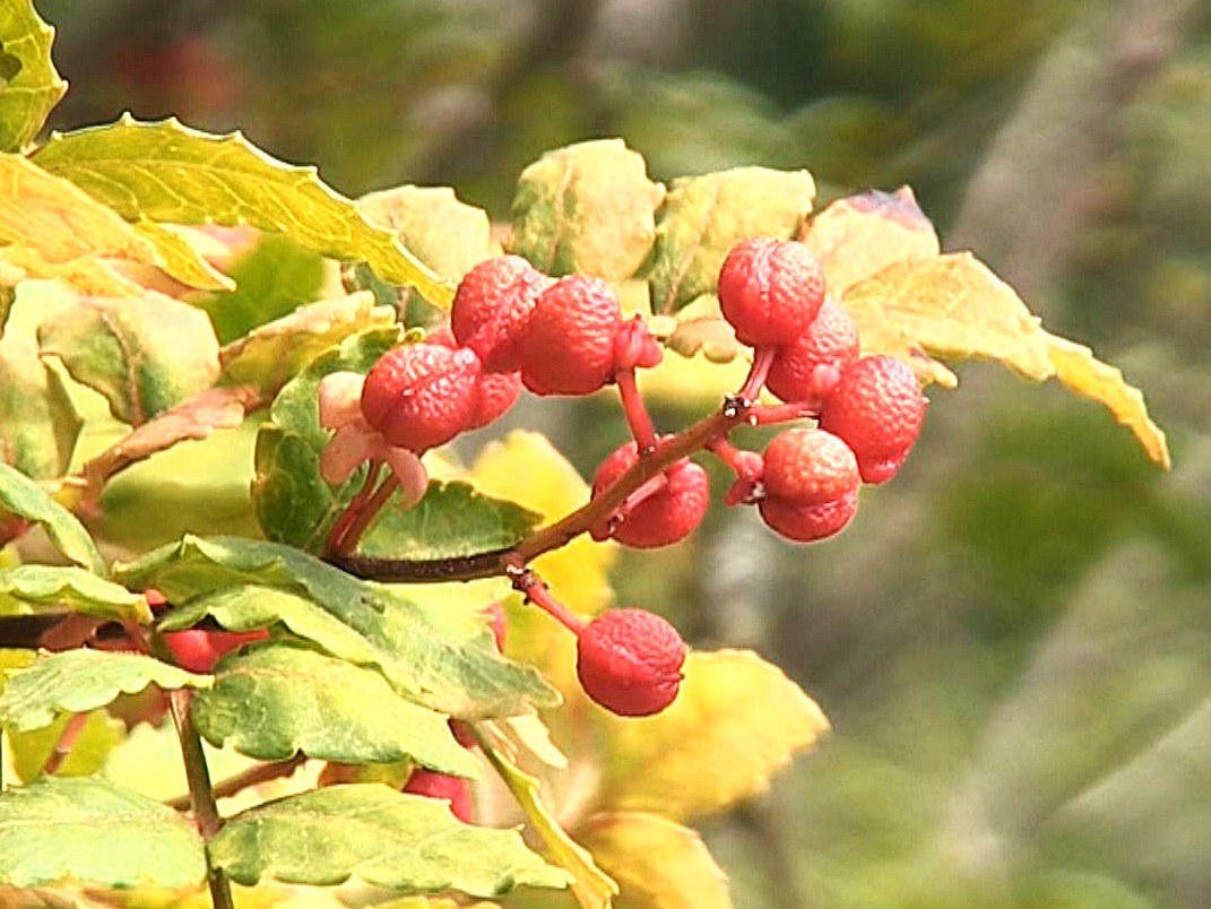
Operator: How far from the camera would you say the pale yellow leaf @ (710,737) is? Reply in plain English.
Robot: The pale yellow leaf @ (710,737) is at a depth of 7.4 inches.
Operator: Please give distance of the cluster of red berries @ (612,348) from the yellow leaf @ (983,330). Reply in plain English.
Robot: The straight-line distance between the cluster of red berries @ (612,348) and the yellow leaf @ (983,330) is 0.8 inches.
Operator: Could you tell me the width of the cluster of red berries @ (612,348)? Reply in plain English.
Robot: To fit around the cluster of red berries @ (612,348), the fingers should spread 1.0 inches.
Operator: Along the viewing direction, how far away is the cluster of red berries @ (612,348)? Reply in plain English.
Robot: Along the camera's viewing axis, the cluster of red berries @ (612,348) is 5.8 inches out.
